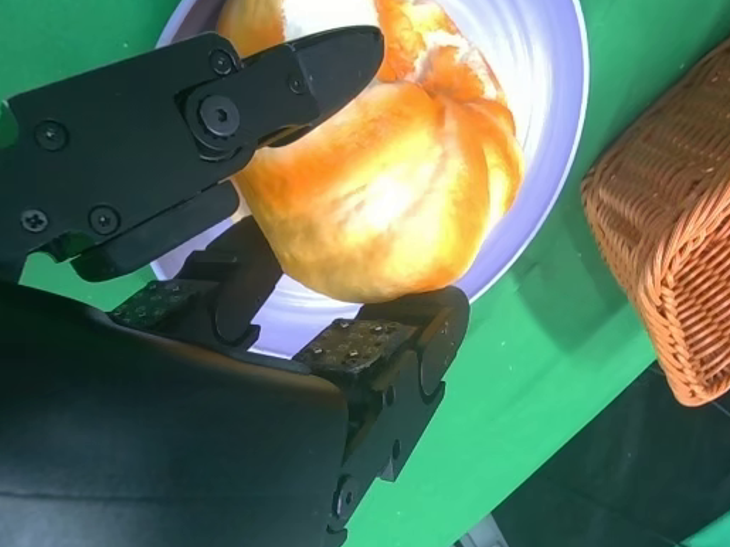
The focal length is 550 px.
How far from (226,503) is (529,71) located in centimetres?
21.3

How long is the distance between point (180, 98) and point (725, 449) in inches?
34.02

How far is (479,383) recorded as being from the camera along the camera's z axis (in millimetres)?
370

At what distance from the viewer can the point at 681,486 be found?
2.407 ft

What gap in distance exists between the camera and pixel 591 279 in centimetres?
36.2

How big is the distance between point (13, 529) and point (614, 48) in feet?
0.97

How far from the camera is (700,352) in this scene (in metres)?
0.35

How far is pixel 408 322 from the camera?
118mm

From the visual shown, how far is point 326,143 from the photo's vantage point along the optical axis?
0.361 ft

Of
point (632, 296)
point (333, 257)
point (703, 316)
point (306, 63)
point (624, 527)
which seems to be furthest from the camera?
point (624, 527)

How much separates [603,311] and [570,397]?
0.08 metres

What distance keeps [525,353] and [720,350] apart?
0.12 meters

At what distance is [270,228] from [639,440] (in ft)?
2.66

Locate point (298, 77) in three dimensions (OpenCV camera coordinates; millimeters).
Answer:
(-11, -33, 91)

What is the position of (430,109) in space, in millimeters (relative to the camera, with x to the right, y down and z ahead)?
(14, -35, 117)

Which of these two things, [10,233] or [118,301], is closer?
[10,233]

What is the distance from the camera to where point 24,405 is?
0.163 feet

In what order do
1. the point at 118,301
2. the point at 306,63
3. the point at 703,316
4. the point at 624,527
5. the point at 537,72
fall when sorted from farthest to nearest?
the point at 624,527 → the point at 703,316 → the point at 537,72 → the point at 118,301 → the point at 306,63

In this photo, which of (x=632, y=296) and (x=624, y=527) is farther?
(x=624, y=527)

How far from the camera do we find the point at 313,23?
113 millimetres

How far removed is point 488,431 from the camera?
407 mm

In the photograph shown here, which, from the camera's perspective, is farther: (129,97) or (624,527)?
(624,527)

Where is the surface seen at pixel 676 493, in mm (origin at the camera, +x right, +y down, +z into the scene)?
(412, 291, 732)
